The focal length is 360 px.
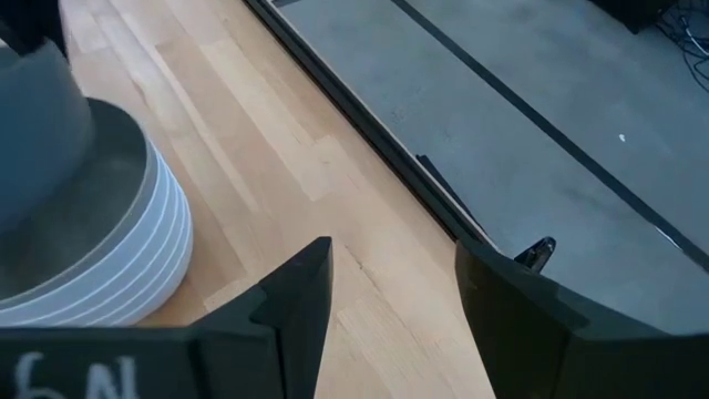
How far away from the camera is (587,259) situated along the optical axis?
136.6 centimetres

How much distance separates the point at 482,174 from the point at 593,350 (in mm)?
1548

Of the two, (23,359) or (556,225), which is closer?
(23,359)

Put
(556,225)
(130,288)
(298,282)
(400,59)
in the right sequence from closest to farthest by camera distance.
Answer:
(298,282), (130,288), (556,225), (400,59)

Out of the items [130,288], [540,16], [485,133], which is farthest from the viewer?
[540,16]

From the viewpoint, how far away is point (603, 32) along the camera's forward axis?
6.829ft

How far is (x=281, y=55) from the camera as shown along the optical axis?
0.479 m

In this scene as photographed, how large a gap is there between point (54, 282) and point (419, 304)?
0.277 m

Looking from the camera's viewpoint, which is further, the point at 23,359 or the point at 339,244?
the point at 339,244

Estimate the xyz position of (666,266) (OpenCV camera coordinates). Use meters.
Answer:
(1.221, 0.262, 1.385)

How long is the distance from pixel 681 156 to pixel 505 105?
2.813 feet

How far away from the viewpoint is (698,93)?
6.266 ft

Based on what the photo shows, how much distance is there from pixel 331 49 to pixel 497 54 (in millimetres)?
875

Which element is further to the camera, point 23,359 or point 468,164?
point 468,164

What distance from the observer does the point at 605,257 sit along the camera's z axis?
1375mm

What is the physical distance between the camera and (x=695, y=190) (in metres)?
1.588

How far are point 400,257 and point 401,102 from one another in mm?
1393

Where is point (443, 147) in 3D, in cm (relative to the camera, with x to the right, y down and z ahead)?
(39.3, -22.2, 155.4)

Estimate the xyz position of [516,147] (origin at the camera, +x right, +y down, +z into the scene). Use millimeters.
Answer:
(730, -228, 1592)

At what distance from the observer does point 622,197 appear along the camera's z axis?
5.006ft

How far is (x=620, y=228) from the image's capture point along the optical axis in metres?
1.446

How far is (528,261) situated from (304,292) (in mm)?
334

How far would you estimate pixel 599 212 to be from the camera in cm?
147.4
